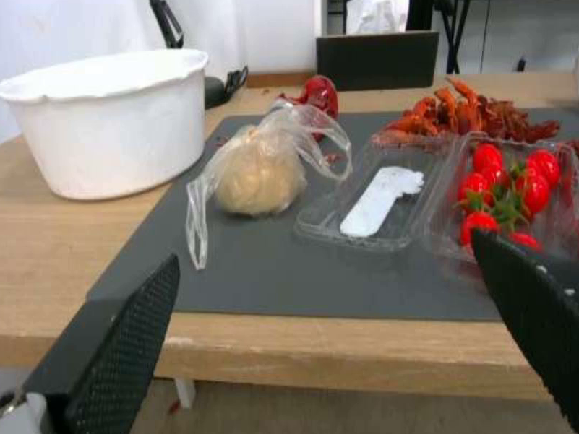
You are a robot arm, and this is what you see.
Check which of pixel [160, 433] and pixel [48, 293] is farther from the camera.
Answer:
pixel [160, 433]
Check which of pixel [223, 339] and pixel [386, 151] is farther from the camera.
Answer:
pixel [386, 151]
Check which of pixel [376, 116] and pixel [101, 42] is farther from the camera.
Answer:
pixel [101, 42]
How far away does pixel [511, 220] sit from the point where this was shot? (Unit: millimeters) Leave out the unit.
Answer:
279
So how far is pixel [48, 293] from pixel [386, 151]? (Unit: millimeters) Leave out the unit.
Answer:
349
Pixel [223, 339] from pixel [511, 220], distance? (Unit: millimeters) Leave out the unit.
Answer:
230
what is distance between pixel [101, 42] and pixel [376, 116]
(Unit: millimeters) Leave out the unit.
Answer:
652
